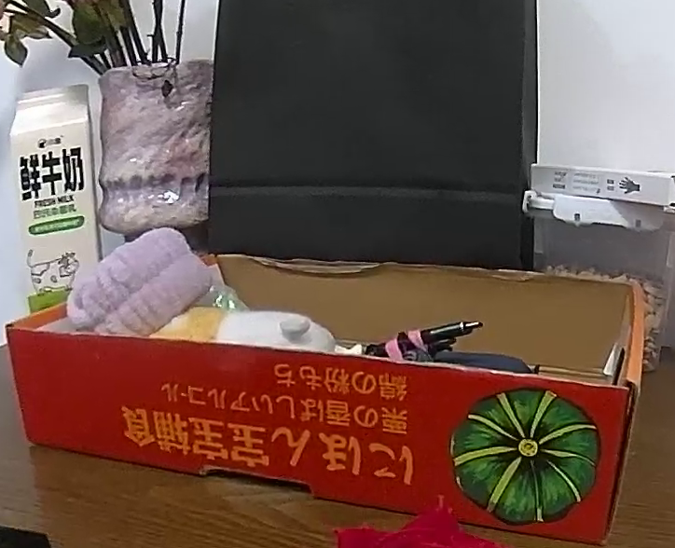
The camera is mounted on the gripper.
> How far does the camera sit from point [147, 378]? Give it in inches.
Roughly 12.7 inches.
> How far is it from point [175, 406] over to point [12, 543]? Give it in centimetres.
Roughly 13.5 centimetres.
